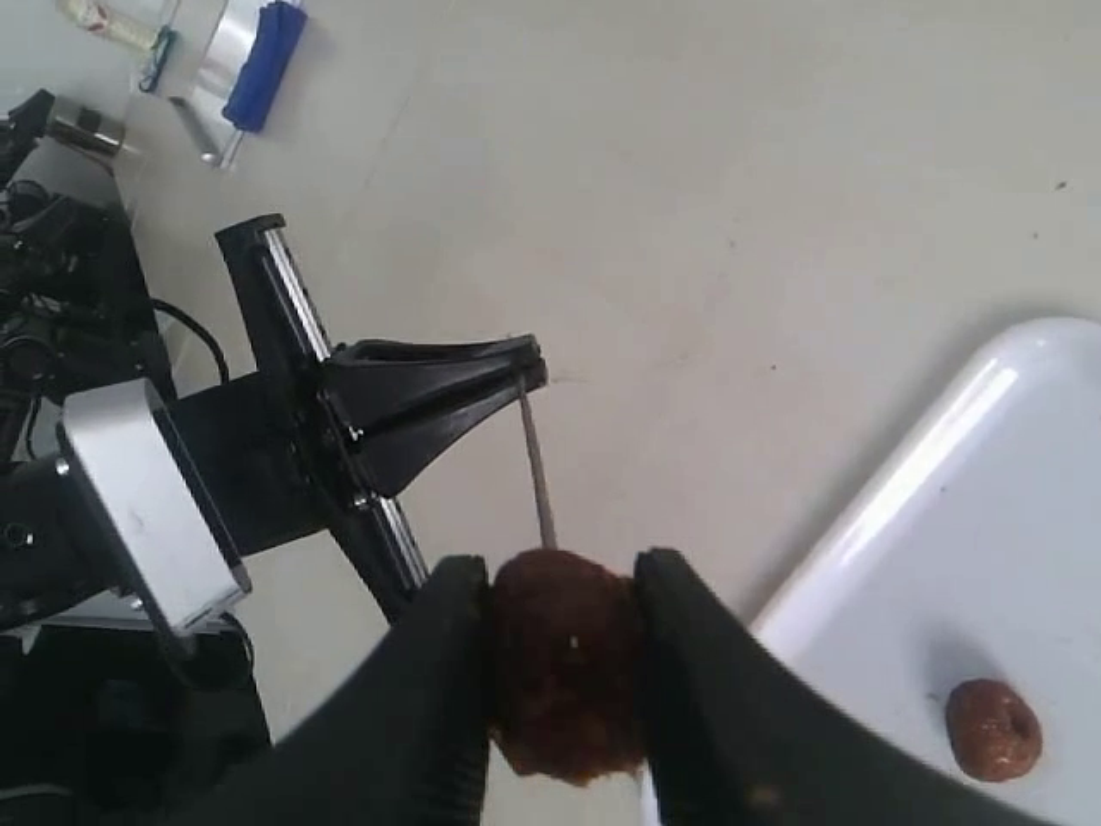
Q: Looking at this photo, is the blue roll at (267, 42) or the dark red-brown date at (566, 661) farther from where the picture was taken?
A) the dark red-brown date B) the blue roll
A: B
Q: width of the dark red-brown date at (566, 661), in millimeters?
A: 18 mm
